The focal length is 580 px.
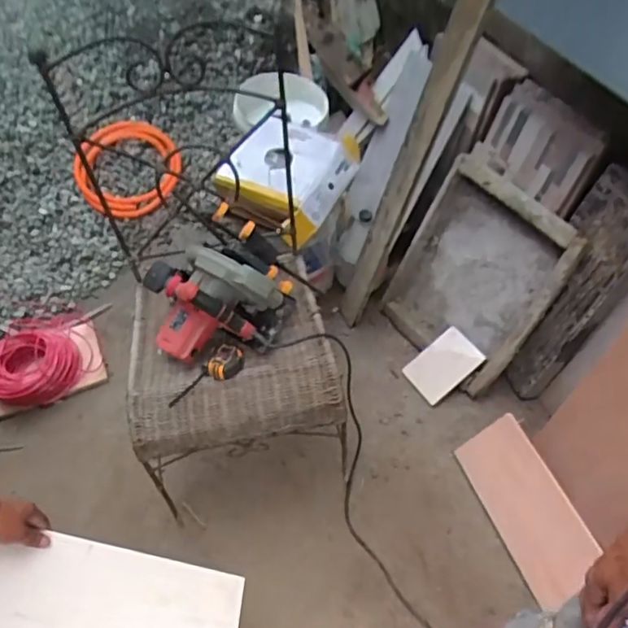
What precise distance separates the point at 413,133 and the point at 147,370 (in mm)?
801

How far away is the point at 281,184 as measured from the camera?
1716 mm

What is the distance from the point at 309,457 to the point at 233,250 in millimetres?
641

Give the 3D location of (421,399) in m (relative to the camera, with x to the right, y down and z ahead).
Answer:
(0.313, 0.249, 1.671)

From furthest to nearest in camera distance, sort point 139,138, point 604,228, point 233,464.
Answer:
point 139,138 > point 233,464 > point 604,228

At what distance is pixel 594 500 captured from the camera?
1217 millimetres

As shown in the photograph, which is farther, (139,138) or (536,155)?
(139,138)

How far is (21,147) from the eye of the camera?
2247 mm

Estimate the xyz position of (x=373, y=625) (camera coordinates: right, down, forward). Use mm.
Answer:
(133, 693, 1278)

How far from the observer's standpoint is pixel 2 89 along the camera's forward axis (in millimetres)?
2330

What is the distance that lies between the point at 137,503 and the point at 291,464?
41.1cm

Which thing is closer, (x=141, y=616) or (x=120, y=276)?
(x=141, y=616)

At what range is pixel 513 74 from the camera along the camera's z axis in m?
1.67

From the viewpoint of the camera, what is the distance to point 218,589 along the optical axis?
0.99 meters

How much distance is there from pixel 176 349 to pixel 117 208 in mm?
1242

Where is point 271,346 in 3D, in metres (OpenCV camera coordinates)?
(-0.087, 0.067, 1.169)

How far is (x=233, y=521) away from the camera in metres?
1.48

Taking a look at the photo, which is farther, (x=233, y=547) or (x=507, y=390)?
(x=507, y=390)

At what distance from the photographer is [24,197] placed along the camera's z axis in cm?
221.4

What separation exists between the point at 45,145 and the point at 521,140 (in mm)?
1784

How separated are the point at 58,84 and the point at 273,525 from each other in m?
1.98

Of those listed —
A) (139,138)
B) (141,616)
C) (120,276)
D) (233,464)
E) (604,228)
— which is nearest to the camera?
(141,616)

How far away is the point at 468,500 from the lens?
1517 mm
